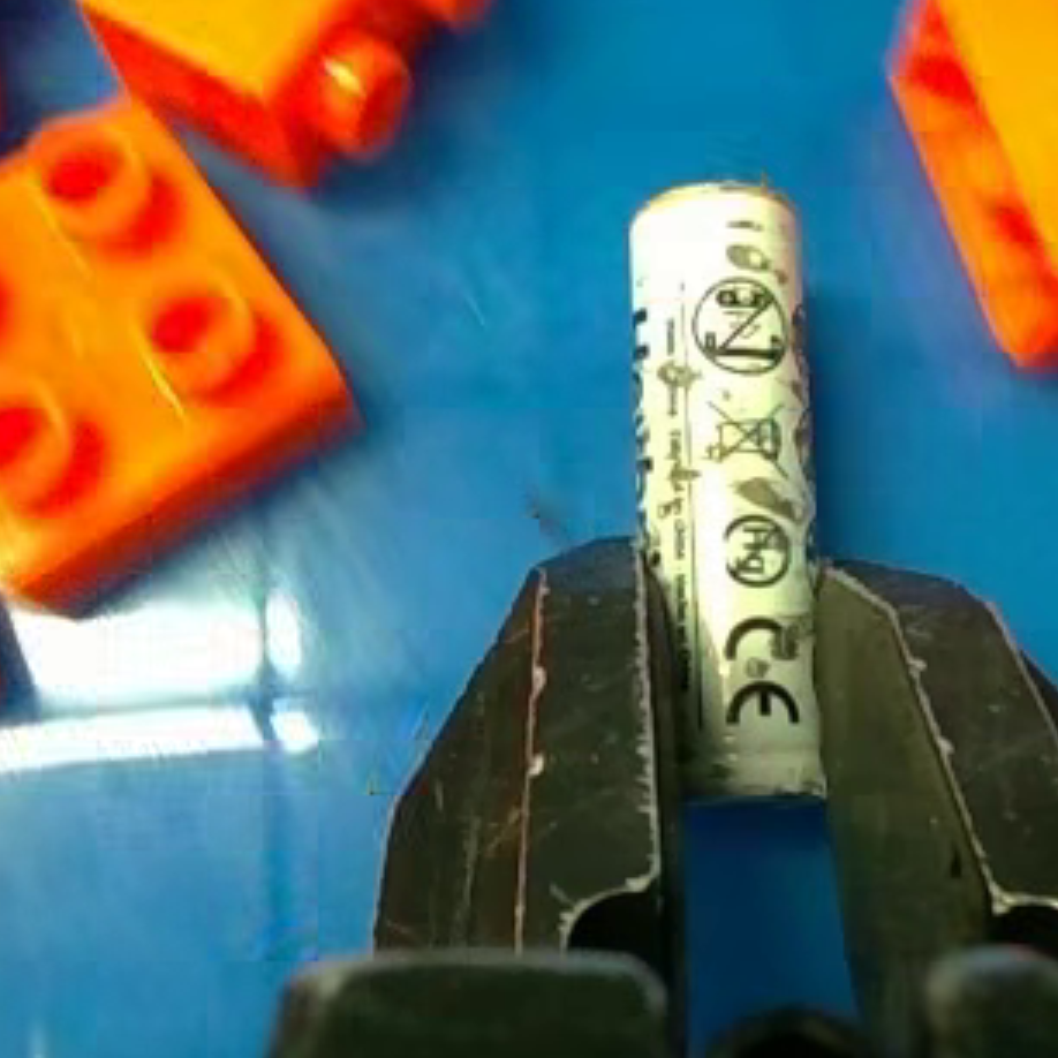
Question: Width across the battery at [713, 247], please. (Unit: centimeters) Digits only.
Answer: 1.5

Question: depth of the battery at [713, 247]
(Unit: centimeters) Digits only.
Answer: 12.0

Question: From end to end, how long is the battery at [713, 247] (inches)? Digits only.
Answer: 2.1

